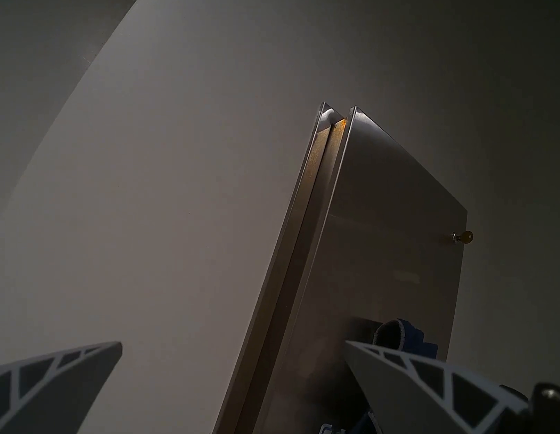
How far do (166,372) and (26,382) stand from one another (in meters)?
0.287

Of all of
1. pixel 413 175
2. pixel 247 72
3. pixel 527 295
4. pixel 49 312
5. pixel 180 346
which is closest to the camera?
pixel 49 312

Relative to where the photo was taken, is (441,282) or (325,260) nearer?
(325,260)

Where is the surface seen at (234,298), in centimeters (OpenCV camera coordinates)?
(-5.0, 9.3, 38.0)

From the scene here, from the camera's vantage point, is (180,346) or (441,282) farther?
(441,282)

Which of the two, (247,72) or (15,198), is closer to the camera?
(15,198)

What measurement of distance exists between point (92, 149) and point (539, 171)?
90.9 cm

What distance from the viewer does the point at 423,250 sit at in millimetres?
511

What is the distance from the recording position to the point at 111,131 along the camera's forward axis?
335 mm

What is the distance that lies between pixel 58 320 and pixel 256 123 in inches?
12.84

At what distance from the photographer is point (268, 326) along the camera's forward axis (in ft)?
1.258

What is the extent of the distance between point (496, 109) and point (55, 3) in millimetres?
1528

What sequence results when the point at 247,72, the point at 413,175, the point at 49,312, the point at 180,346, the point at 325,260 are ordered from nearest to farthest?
the point at 49,312, the point at 180,346, the point at 325,260, the point at 247,72, the point at 413,175

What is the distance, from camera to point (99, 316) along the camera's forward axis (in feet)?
0.958

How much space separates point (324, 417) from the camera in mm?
355

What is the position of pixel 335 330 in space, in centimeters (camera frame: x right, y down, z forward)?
(6.8, 13.0, 38.6)

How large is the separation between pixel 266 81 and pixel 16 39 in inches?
45.86

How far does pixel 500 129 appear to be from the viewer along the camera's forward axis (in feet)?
2.871

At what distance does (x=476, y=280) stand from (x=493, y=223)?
159 millimetres

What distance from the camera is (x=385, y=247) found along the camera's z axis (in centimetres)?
46.2

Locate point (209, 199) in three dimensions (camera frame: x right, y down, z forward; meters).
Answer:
(-0.079, -0.021, 0.386)

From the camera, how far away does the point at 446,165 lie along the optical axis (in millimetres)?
695

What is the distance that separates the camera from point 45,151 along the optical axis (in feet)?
0.964
